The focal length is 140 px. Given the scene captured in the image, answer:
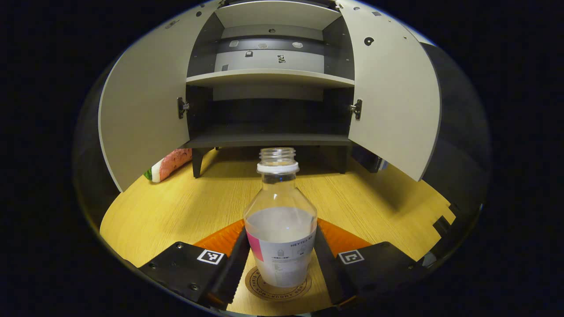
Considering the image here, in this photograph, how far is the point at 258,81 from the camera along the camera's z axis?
38.1cm

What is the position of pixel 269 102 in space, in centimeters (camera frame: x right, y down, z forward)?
(-4.5, -25.6, 50.0)

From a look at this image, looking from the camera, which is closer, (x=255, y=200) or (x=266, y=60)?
(x=255, y=200)

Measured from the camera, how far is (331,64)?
41.0 cm

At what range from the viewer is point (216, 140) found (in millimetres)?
308

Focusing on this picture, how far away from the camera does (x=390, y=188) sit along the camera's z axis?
32.8cm

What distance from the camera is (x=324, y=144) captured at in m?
0.330

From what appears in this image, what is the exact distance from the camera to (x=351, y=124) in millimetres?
329

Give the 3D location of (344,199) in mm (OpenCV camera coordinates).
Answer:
(151, 105, 300)

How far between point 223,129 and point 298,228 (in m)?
0.397

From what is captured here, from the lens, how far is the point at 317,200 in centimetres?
30.1

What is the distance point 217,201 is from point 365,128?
0.388 m

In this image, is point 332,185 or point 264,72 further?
point 332,185

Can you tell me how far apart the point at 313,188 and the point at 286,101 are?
38.2 centimetres

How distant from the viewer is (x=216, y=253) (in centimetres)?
6.5

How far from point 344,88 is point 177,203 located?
0.577 metres

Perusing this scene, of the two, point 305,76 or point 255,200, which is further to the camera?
point 305,76

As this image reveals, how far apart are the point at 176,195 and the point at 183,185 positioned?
0.049 metres

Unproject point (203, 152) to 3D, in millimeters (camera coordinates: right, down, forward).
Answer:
(-216, -26, 350)

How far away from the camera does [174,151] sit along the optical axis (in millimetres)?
338

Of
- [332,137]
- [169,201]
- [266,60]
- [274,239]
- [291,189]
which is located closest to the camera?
[274,239]

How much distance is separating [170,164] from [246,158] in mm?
258

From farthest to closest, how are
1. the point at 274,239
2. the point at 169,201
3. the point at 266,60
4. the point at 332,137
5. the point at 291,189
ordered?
the point at 266,60
the point at 332,137
the point at 169,201
the point at 291,189
the point at 274,239
